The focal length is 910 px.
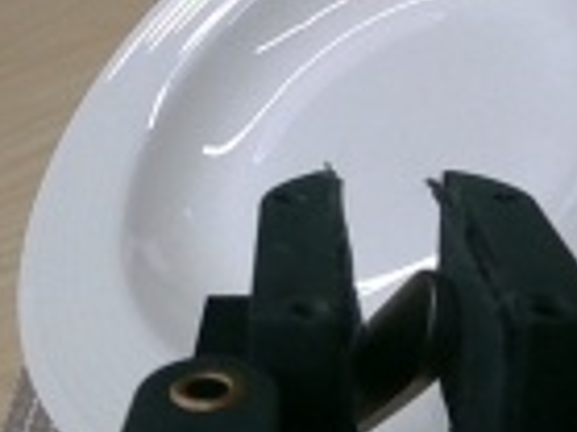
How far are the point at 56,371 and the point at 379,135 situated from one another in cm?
10.9

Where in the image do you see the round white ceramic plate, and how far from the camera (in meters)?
(429, 27), 0.269 meters

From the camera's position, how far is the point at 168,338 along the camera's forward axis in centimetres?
22.8

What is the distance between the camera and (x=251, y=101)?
0.947ft

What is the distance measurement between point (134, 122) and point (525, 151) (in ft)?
0.407

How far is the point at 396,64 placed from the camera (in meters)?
0.269

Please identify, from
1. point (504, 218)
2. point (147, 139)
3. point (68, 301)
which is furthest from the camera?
point (147, 139)

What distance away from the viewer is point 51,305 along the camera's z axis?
9.69 inches

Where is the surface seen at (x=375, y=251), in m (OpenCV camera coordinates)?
(0.023, 0.009, 0.235)

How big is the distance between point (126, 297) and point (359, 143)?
0.258 feet

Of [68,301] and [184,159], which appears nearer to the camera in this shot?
[68,301]

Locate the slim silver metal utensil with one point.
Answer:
(388, 351)

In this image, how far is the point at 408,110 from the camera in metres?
0.256

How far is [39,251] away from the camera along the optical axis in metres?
0.263

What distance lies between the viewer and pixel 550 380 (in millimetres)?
75

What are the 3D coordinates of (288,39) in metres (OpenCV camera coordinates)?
(0.000, -0.057, 0.291)

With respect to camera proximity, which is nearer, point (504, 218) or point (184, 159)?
point (504, 218)

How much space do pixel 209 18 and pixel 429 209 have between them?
0.109 meters

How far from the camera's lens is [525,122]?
0.228 m
